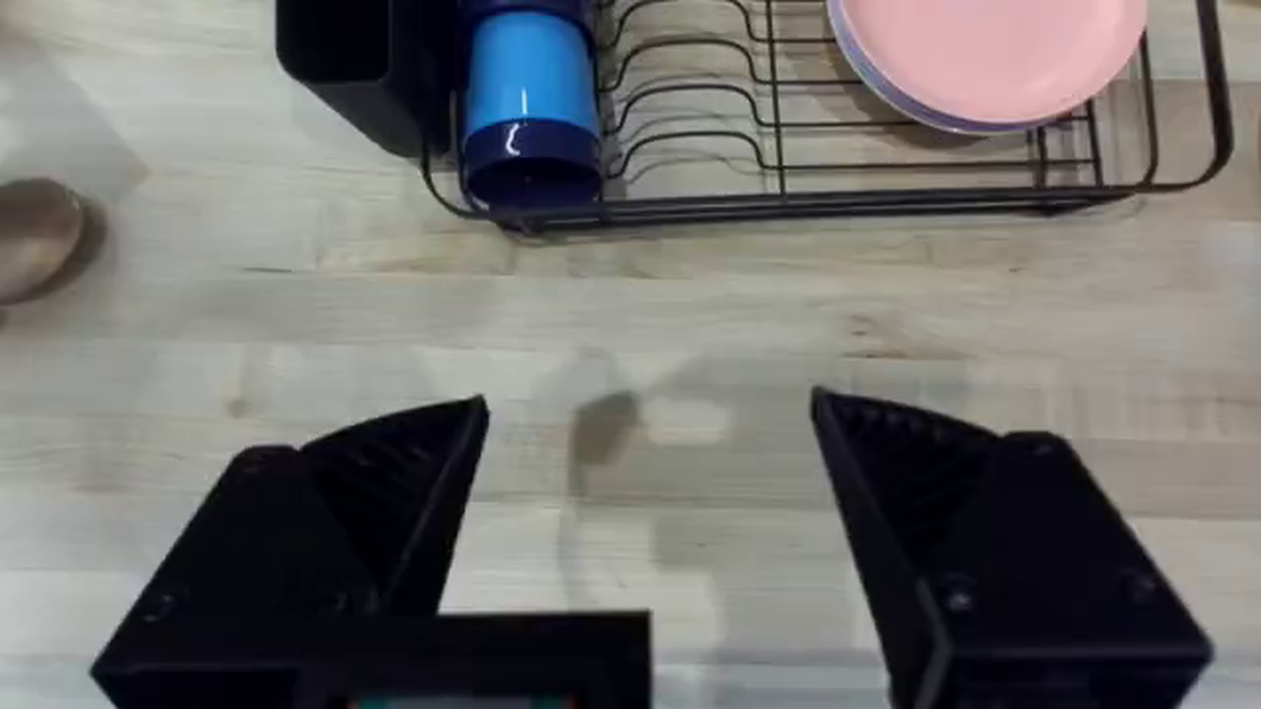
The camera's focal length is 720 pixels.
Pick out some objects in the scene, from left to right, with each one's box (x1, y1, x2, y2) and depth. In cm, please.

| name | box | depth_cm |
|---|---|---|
| brown wooden spoon | [0, 179, 87, 303] | 42.7 |
| black plastic utensil holder | [276, 0, 457, 158] | 38.4 |
| black wire dish rack | [278, 0, 1233, 232] | 44.6 |
| blue cup | [463, 4, 601, 209] | 35.0 |
| pink plate | [828, 0, 1147, 124] | 40.3 |

